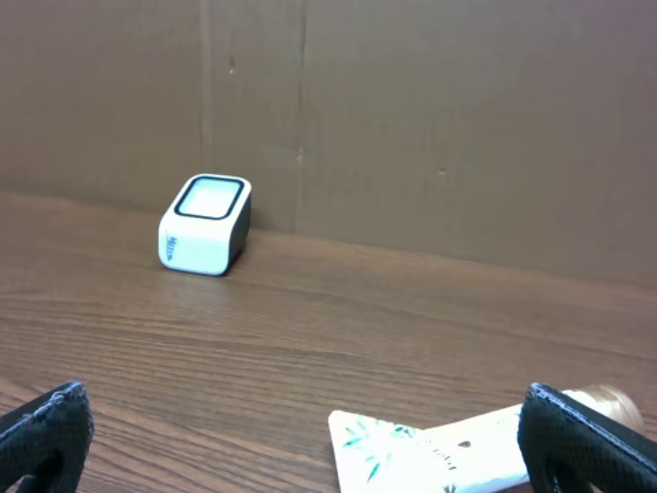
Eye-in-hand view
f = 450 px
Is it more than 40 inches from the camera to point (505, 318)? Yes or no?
no
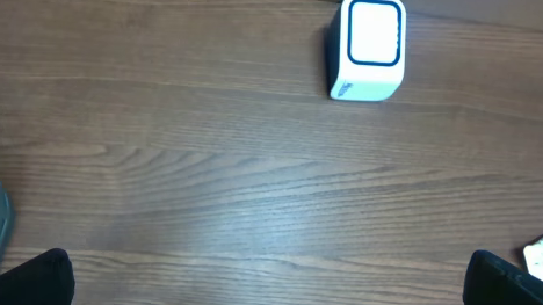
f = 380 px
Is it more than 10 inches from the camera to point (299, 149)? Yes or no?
yes
